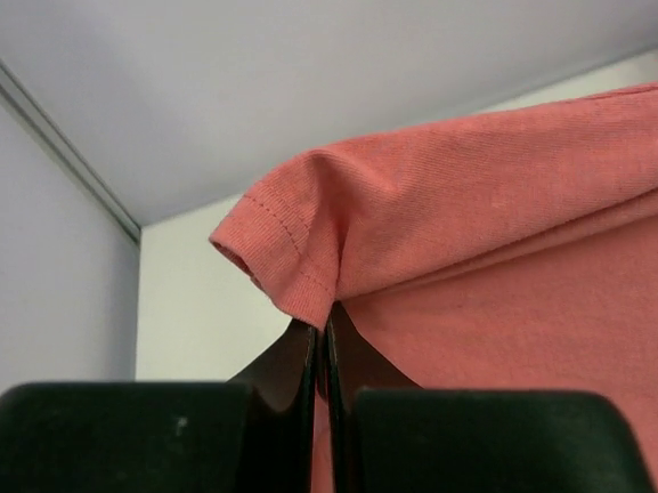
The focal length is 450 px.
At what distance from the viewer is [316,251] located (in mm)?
132

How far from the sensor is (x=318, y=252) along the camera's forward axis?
0.433 feet

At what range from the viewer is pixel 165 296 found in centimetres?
68.7

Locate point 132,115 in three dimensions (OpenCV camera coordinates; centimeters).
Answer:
(-29.4, -19.6, 67.1)

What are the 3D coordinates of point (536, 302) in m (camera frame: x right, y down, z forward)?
(0.082, 0.022, 0.176)

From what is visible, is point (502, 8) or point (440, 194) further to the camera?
point (502, 8)

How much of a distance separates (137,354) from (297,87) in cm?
46.5

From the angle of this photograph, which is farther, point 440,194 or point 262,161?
point 262,161

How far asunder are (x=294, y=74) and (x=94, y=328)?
0.47m

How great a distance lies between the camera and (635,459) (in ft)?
0.10

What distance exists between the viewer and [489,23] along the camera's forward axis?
2.299 feet

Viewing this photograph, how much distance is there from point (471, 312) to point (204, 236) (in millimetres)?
634

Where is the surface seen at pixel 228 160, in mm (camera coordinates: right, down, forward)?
(-172, -147, 769)

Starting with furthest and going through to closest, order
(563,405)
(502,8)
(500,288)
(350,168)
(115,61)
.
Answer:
1. (502,8)
2. (115,61)
3. (500,288)
4. (350,168)
5. (563,405)

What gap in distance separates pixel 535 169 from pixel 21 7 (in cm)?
64.6

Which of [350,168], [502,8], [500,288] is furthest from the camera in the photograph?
[502,8]

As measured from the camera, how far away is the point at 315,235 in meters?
0.13

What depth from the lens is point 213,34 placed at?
0.62 meters

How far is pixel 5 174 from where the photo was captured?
0.54 m

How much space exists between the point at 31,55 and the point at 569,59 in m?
0.84

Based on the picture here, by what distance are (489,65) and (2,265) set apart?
0.76 meters

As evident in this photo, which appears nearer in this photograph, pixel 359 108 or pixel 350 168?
pixel 350 168

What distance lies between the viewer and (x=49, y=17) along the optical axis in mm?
554
